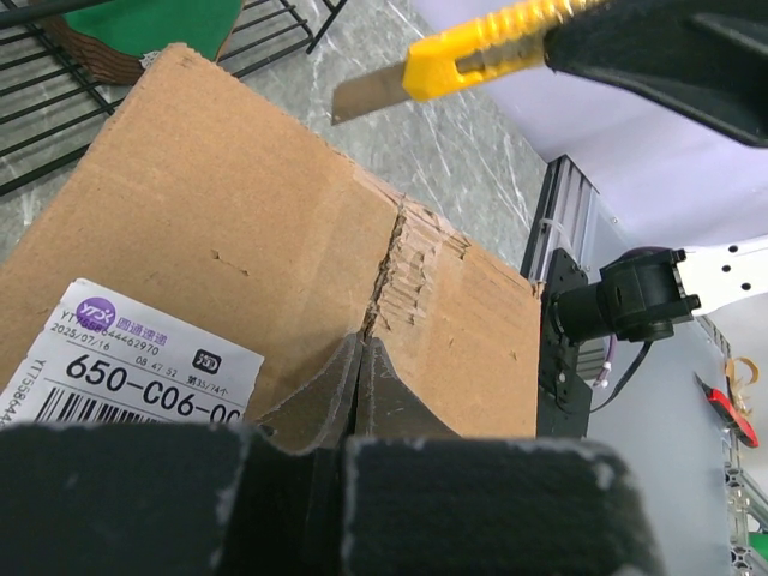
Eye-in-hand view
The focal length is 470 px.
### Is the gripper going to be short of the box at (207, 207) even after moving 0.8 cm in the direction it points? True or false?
True

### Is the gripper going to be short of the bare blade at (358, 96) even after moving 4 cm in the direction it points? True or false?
True

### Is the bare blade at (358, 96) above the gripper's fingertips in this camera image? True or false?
True

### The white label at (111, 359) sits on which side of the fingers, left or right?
left

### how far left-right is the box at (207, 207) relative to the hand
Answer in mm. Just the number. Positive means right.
-43

